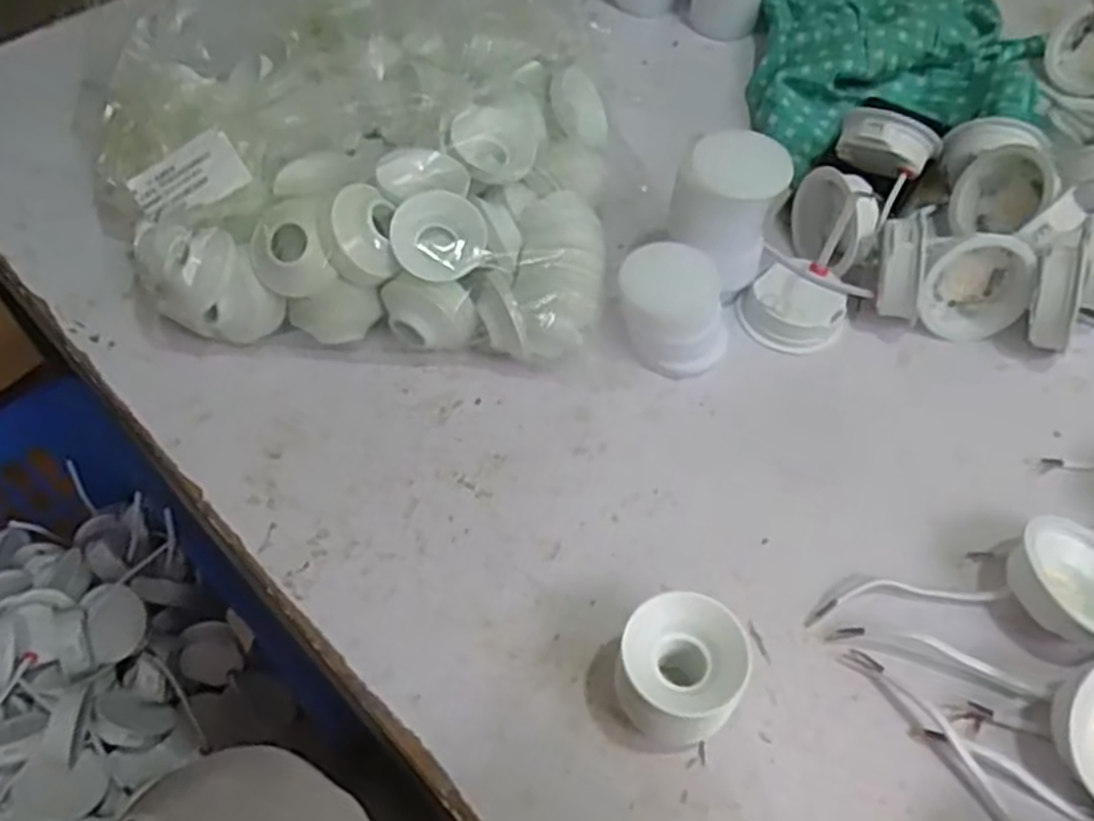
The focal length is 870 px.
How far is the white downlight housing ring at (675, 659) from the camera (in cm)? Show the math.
Edges: (683, 591), (683, 746)
Actual size ≈ 7.3 cm
Apparent size = 746 - 591 = 155 px
Depth = focal length · actual size / apparent size = 870 · 7.3 / 155 = 41.0 cm
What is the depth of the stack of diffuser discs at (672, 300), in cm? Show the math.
Edges: (670, 240), (671, 377)
Actual size ≈ 8.5 cm
Apparent size = √((671 - 670)² + (377 - 240)²) = 137 px
Depth = focal length · actual size / apparent size = 870 · 8.5 / 137 = 54.0 cm
